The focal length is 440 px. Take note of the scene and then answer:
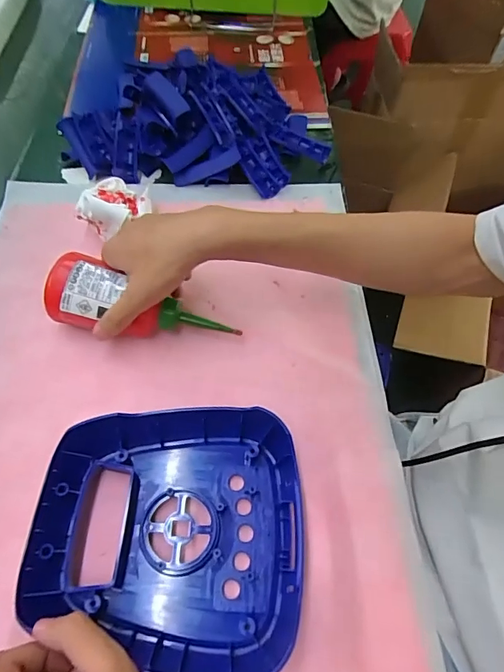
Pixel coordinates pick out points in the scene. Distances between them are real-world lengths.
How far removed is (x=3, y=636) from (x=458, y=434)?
0.377 meters

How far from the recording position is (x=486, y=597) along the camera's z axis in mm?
365

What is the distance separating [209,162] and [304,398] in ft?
1.014

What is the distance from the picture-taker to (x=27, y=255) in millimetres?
460

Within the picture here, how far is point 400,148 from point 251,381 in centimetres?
98.4

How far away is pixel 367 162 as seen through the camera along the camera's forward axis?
46.31 inches

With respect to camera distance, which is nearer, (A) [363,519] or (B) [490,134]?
(A) [363,519]

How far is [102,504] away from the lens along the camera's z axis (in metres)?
0.337

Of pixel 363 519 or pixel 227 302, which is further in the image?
pixel 227 302

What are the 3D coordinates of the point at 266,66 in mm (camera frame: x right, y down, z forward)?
(21, -416, 676)

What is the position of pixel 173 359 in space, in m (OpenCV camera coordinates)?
(-0.072, 0.021, 0.403)

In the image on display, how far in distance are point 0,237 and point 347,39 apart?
4.016ft

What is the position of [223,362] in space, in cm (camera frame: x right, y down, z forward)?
(-2.7, 2.4, 40.8)

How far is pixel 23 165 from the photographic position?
54.7cm

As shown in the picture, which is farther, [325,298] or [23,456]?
[325,298]

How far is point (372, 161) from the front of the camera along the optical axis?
1174 millimetres

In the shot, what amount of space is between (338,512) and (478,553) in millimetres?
137

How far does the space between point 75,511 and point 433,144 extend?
1.183 m

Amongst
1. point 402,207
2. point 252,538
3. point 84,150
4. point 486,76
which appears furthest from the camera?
point 402,207

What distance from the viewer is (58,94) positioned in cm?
62.8

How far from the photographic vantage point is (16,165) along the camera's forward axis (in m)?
0.546

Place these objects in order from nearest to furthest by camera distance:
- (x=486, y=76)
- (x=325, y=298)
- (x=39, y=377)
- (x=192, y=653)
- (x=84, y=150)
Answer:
1. (x=192, y=653)
2. (x=39, y=377)
3. (x=325, y=298)
4. (x=84, y=150)
5. (x=486, y=76)

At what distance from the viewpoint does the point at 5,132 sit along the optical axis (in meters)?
0.580
